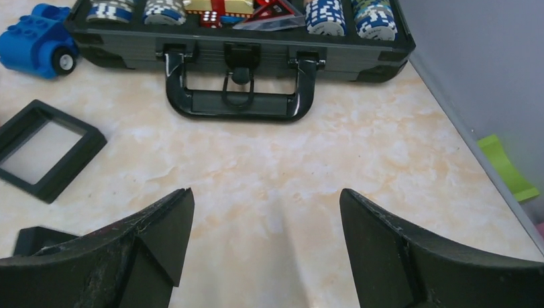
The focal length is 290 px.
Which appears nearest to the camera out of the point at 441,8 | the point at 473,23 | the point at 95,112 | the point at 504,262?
the point at 504,262

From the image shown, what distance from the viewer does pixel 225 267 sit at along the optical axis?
0.700 ft

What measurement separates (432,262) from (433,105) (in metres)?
0.29

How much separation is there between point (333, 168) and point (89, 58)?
261 mm

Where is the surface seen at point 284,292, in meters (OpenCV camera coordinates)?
(0.009, 0.100, 0.207)

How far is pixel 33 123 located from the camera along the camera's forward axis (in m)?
0.26

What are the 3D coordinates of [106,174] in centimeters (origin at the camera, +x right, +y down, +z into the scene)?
(-14.1, 1.7, 24.6)

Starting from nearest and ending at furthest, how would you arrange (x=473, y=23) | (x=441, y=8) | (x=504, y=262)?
1. (x=504, y=262)
2. (x=473, y=23)
3. (x=441, y=8)

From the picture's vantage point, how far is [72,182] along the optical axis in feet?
0.79

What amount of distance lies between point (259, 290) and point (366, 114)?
0.650ft

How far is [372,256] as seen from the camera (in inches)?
4.06

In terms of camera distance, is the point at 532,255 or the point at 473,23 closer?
the point at 532,255

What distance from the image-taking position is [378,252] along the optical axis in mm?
97

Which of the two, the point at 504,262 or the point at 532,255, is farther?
the point at 532,255

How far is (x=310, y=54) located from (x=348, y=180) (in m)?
0.12

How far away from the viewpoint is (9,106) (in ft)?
0.90

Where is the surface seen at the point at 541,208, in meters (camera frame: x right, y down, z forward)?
(0.269, 0.054, 0.286)

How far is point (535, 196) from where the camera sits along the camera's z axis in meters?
0.29

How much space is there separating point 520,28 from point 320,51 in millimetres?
197

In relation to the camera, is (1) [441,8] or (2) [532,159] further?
(1) [441,8]

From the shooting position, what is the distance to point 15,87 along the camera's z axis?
287 millimetres

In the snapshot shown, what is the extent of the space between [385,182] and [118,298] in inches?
9.15

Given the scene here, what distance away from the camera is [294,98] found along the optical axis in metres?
0.27
